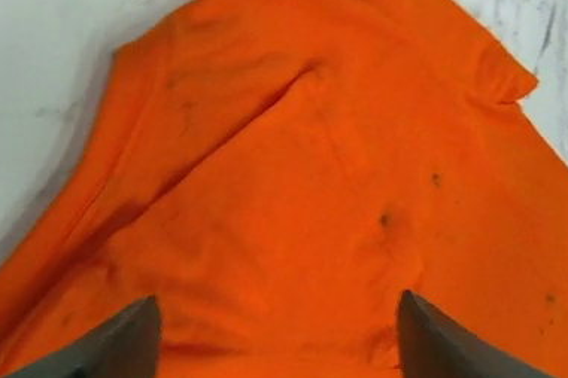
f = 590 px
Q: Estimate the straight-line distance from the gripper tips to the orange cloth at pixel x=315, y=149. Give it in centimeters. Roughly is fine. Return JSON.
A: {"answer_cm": 18}
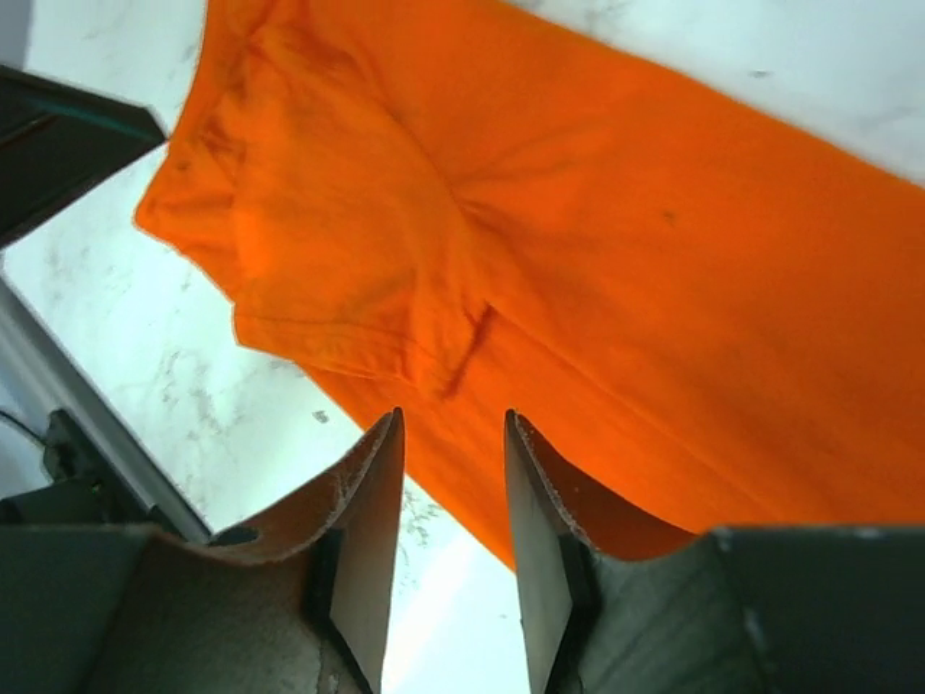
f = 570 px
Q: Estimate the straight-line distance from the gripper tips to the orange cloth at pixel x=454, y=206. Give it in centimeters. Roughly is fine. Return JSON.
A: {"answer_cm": 13}
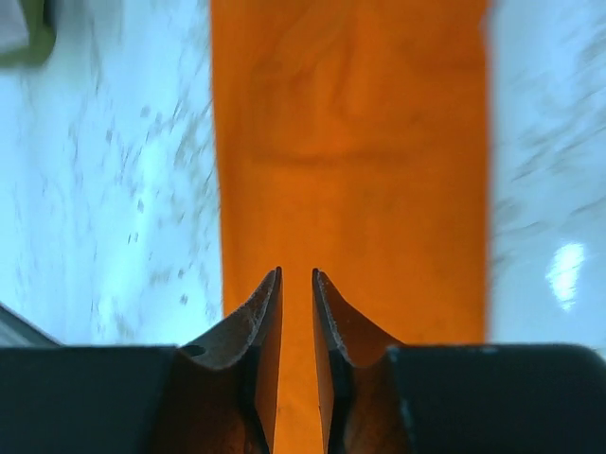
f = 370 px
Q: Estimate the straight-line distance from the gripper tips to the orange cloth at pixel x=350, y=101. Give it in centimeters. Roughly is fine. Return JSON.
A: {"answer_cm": 15}
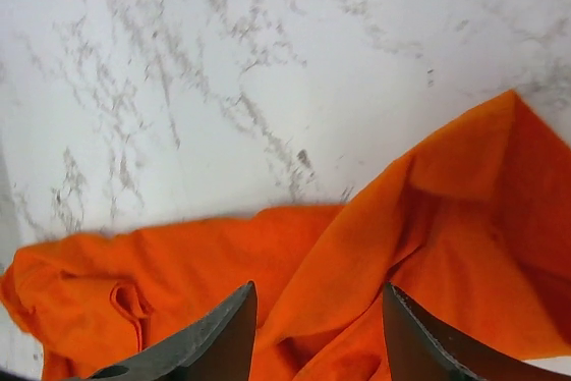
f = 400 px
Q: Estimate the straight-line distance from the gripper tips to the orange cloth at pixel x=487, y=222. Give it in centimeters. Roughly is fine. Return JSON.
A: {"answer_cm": 11}
